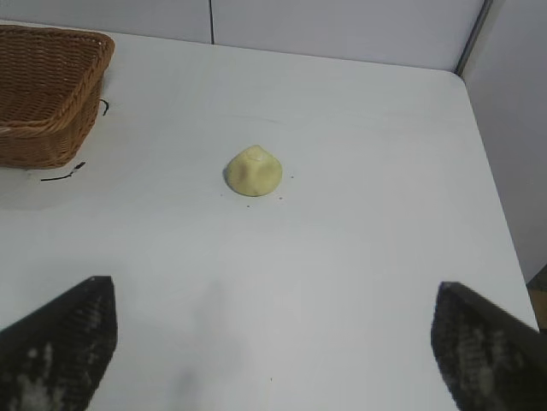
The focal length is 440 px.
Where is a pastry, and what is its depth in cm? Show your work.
Position in the image: (254, 170)
Edge pixels: (236, 192), (272, 155)
Span in the image = √((272 - 236)² + (192 - 155)²) = 52 px
True span ≈ 5.7 cm
Distance from the camera = focal length · true span / span in the image = 440 · 5.7 / 52 = 48.2 cm
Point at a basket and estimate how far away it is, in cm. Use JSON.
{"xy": [47, 90], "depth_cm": 57.9}
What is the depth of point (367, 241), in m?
0.44
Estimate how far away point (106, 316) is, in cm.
11.4
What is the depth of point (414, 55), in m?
0.68
